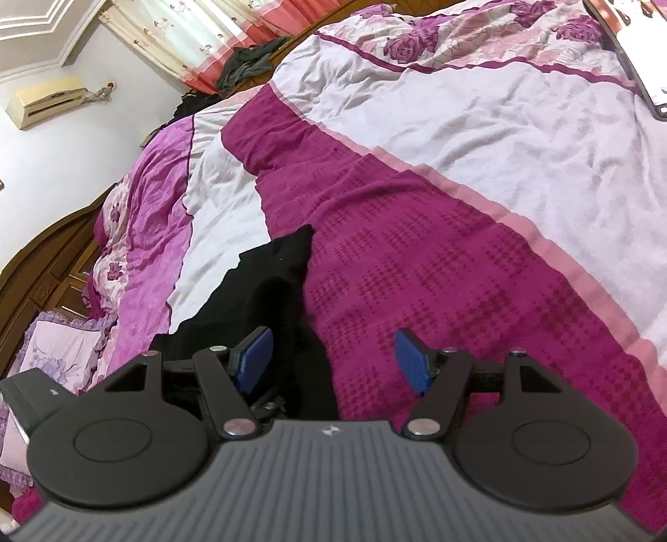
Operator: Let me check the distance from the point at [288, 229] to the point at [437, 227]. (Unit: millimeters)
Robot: Looks like 245 mm.
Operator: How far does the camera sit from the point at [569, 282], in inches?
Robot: Maybe 5.0 in.
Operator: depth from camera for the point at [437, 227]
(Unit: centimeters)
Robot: About 22.1 cm.
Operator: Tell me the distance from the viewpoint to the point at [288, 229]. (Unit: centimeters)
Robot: Its depth is about 42.2 cm.
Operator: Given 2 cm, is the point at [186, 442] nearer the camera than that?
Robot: no
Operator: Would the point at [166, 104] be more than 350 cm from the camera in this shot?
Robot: no
